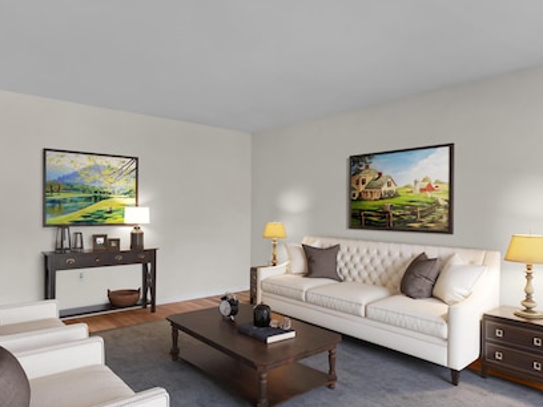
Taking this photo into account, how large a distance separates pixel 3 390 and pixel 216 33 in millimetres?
2464

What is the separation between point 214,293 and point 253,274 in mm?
1314

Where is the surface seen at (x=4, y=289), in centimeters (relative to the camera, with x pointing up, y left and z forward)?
(-92, 287, 420)

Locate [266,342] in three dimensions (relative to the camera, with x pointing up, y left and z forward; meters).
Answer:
(-0.99, 0.04, 2.84)

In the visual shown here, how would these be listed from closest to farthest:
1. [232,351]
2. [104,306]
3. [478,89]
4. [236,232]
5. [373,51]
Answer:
[232,351]
[373,51]
[478,89]
[104,306]
[236,232]

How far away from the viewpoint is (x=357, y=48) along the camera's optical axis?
3.14m

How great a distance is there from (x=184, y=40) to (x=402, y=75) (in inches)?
79.2

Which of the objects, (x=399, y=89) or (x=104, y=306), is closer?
(x=399, y=89)

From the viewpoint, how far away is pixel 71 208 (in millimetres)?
4650

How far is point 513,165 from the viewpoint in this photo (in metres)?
3.65

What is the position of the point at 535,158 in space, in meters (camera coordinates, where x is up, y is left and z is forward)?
(0.38, -2.28, 3.52)

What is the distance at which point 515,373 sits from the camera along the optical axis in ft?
9.99

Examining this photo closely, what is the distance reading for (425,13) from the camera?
8.45 feet

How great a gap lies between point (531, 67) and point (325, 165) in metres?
2.48

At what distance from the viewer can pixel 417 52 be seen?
10.5 feet

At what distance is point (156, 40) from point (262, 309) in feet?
7.23

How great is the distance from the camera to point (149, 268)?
508cm

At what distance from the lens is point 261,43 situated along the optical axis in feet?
9.99

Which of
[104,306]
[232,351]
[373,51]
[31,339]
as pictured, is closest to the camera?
[31,339]

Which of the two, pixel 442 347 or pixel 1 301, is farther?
pixel 1 301

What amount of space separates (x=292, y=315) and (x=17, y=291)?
3016 millimetres

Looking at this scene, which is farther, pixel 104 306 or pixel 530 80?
pixel 104 306

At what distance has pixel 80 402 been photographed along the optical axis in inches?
67.0
